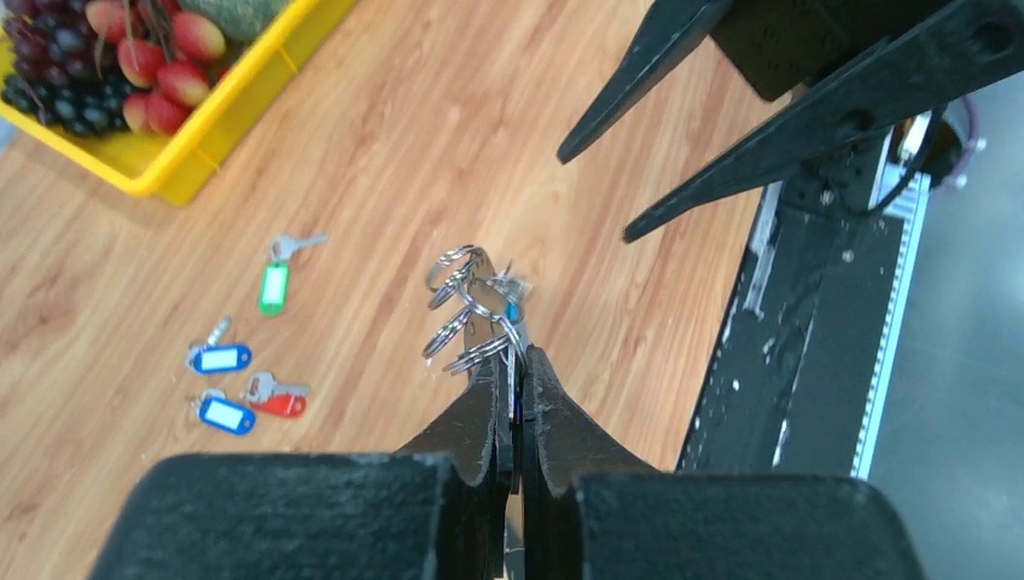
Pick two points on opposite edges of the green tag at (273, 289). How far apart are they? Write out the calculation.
True size: about 4.9 cm
Edge pixels: (270, 316), (278, 261)
Size in the image = sqrt((278 - 270)^2 + (316 - 261)^2) = 56 px
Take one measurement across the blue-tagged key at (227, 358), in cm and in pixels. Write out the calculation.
True size: about 5.0 cm
Edge pixels: (192, 362), (252, 356)
Size in the image = sqrt((252 - 192)^2 + (362 - 356)^2) = 60 px
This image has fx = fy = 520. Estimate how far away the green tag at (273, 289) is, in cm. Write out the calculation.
Depth = focal length * true size / size in the image = 520 * 4.9 / 56 = 45.5 cm
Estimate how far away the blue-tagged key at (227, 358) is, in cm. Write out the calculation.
Depth = focal length * true size / size in the image = 520 * 5.0 / 60 = 43.3 cm
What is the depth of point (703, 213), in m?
0.460
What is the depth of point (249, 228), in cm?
47.6
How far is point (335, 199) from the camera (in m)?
0.480
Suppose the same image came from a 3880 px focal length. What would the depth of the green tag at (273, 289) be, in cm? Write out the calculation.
Depth = focal length * true size / size in the image = 3880 * 4.9 / 56 = 339.5 cm
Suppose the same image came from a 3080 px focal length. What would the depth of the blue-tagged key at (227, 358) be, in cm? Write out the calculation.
Depth = focal length * true size / size in the image = 3080 * 5.0 / 60 = 256.7 cm
